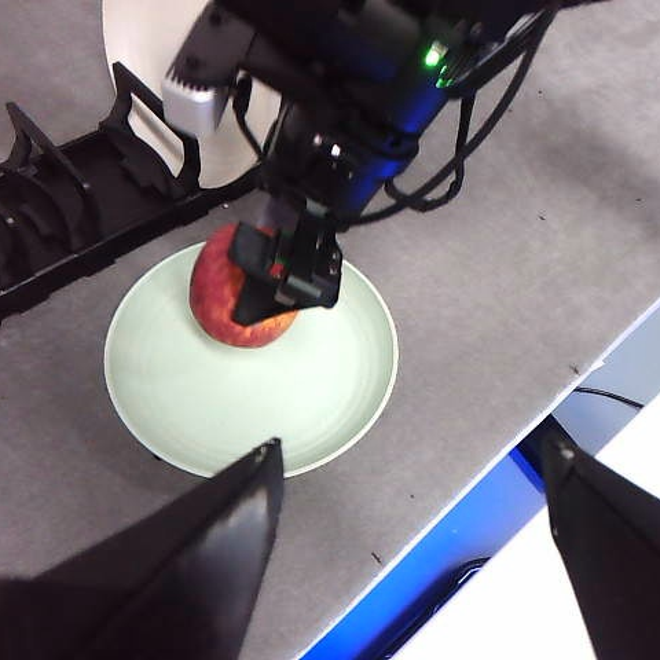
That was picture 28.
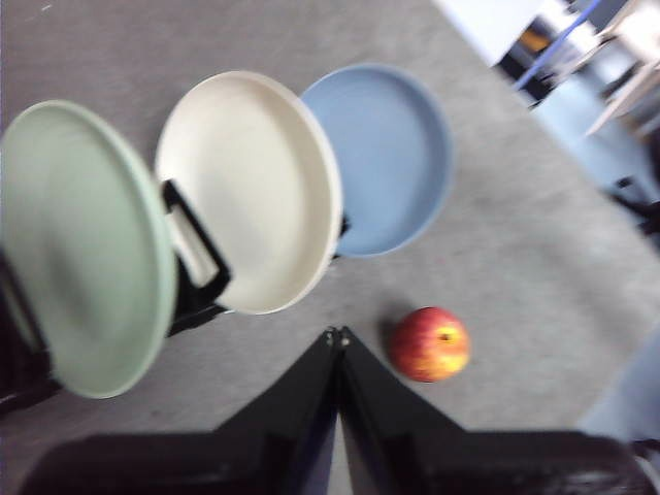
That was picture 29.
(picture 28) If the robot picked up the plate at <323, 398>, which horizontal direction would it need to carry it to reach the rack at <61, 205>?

left

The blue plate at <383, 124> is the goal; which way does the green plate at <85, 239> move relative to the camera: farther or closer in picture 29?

farther

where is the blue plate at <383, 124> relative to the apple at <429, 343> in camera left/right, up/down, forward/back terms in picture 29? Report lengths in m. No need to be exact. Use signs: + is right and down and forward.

(-0.04, -0.23, +0.03)

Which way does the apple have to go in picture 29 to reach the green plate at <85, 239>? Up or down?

up

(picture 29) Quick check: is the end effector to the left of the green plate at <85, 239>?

no

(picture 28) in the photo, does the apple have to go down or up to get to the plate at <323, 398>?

down

